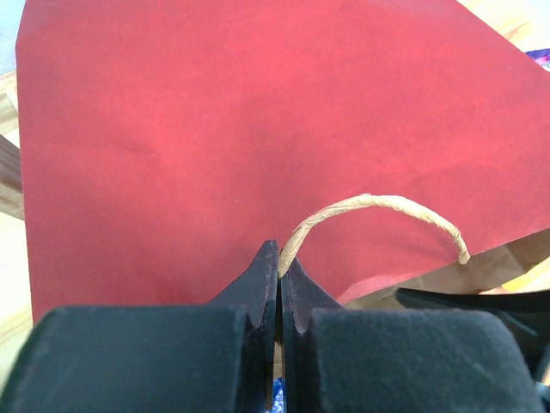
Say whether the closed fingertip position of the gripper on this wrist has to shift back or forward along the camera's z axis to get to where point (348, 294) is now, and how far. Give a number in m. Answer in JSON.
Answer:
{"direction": "forward", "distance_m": 0.020}

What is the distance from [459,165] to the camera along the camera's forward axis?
0.207 metres

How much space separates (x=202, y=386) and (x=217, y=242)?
16.0 centimetres

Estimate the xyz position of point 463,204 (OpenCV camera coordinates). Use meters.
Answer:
(0.107, -0.003, 0.194)

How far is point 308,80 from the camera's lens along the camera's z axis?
250 mm

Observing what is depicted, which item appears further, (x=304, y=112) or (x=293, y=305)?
(x=304, y=112)

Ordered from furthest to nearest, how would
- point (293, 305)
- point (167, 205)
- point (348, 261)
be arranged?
point (167, 205) → point (348, 261) → point (293, 305)

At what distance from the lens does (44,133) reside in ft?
0.702

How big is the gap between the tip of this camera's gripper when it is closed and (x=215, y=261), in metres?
0.048

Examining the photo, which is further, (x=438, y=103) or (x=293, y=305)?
(x=438, y=103)

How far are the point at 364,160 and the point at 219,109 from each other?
10.7cm

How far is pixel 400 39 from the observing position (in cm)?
26.5

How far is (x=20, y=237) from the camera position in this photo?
28.0 centimetres

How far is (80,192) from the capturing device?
0.197m

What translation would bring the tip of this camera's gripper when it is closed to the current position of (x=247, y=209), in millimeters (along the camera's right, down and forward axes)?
(-18, -19, 50)

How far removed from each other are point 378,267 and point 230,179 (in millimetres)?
102

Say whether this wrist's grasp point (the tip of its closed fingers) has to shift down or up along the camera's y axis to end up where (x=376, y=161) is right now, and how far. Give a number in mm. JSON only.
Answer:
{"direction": "up", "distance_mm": 49}

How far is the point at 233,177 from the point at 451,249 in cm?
13.4

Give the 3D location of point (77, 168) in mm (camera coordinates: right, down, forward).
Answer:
(-125, -26, 205)

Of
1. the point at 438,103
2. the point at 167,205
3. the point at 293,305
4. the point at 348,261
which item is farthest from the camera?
the point at 438,103

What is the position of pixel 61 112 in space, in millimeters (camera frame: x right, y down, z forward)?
(-149, -66, 226)

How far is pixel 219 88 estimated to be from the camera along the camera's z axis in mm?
247

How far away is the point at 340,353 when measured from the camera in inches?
1.25

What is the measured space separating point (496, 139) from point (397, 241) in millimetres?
102

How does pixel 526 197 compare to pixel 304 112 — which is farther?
pixel 304 112

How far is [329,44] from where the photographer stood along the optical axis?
10.51 inches

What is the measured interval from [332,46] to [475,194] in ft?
0.519
